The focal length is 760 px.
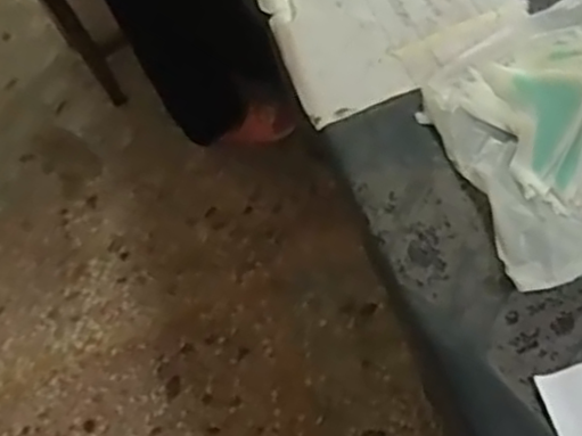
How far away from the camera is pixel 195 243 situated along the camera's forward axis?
6.078 ft

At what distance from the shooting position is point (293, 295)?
1.71m

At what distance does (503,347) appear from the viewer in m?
0.66

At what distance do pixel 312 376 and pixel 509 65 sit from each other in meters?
0.92

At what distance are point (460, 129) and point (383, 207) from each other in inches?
4.84

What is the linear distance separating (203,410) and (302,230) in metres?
0.45

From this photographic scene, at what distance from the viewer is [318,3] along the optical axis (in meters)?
1.01

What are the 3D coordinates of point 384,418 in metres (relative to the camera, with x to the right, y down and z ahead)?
(0.187, 0.391, 1.481)

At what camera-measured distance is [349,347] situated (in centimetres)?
159.8

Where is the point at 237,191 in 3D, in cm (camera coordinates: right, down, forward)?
(-10.8, -6.2, 190.4)

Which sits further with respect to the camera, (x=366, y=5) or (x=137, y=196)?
(x=137, y=196)

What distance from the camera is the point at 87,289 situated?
186.9 cm

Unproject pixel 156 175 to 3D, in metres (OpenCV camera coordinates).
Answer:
(-0.304, -0.103, 2.026)

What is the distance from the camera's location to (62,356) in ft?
5.84

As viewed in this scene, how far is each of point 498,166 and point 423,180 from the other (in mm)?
82

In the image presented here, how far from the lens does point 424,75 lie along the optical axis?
2.896 feet

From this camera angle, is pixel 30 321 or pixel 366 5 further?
pixel 30 321

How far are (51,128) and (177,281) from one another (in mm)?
655

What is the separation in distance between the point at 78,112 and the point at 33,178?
20.2 centimetres

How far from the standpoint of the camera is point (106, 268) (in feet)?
6.21
